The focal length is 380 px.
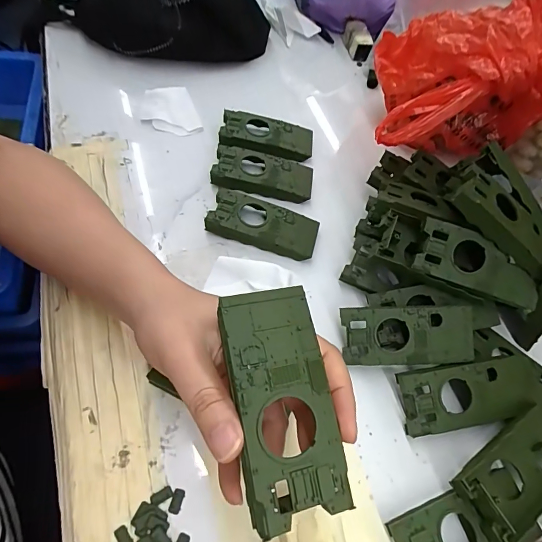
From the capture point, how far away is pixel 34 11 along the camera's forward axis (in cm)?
54.1

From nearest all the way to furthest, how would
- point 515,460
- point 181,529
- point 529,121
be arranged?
point 181,529 → point 515,460 → point 529,121

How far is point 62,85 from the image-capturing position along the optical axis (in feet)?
1.472

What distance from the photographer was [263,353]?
183 mm

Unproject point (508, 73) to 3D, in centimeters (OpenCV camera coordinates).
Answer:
(19.8, -16.4, 31.6)

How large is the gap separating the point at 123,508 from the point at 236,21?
1.628 ft

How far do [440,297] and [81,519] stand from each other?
0.310 metres

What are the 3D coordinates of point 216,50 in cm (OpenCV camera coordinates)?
(-7.0, -28.3, 48.6)

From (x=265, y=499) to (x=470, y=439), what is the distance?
0.689 feet

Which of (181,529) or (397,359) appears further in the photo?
(397,359)

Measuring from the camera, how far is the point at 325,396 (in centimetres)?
18.5

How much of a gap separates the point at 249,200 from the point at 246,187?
26mm

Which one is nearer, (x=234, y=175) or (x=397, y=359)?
(x=397, y=359)

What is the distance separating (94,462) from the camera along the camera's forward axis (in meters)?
0.263

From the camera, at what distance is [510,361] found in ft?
1.027

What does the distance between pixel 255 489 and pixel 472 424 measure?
0.208 m

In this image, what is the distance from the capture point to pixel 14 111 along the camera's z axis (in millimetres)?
556

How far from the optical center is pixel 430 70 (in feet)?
1.275

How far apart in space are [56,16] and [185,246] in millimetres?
390

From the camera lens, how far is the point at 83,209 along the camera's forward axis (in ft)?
0.918

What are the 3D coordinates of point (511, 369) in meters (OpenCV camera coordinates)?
(0.196, 0.080, 0.312)

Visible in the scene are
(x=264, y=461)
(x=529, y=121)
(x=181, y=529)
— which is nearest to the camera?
(x=264, y=461)

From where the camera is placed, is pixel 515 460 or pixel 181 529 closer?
pixel 181 529
